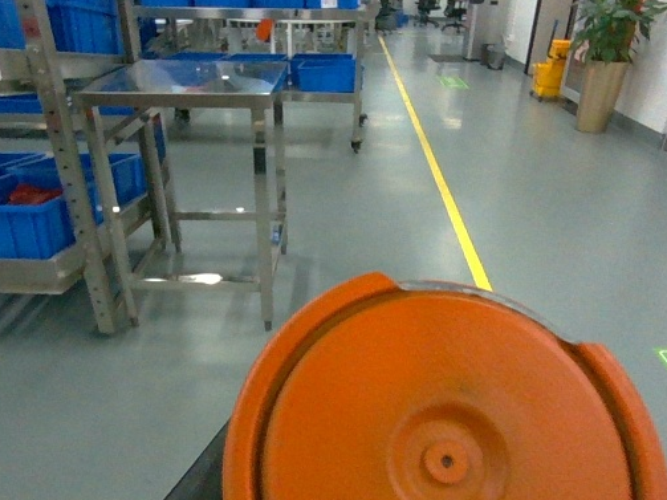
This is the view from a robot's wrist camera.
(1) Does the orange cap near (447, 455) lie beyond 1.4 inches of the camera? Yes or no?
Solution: Yes.
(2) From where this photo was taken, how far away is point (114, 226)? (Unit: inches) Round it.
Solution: Around 65 inches.
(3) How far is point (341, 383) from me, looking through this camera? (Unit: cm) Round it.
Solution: Around 7 centimetres.
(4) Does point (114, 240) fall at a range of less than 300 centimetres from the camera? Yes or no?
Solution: Yes.
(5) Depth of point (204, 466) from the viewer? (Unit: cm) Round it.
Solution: Around 8 centimetres.
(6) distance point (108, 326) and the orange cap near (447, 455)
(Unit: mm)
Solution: Around 1845 millimetres.
